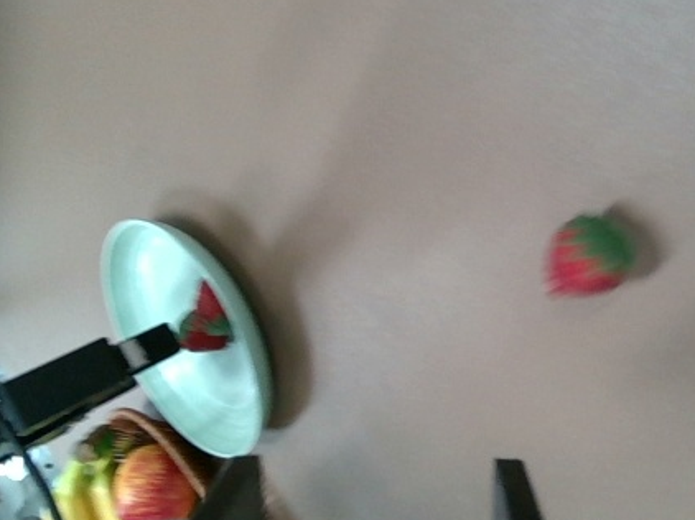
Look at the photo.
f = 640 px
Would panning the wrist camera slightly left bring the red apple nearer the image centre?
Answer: yes
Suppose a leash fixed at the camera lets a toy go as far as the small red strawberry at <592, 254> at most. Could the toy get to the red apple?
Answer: no
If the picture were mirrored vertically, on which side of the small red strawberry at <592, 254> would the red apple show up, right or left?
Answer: left
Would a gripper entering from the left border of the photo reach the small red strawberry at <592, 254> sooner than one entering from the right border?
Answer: no
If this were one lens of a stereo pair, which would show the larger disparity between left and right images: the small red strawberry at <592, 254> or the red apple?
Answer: the small red strawberry
